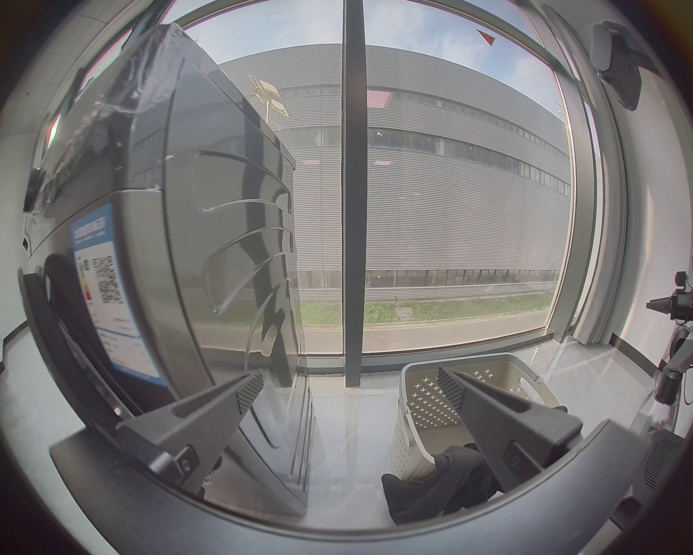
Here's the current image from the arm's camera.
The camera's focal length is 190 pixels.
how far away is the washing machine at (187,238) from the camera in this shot 3.8 inches.
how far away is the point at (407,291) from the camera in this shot 31.2 inches.
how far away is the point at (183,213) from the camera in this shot 3.6 inches.
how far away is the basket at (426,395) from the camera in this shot 17.7 inches.
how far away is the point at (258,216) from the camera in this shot 8.5 inches.
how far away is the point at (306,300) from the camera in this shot 30.4 inches.
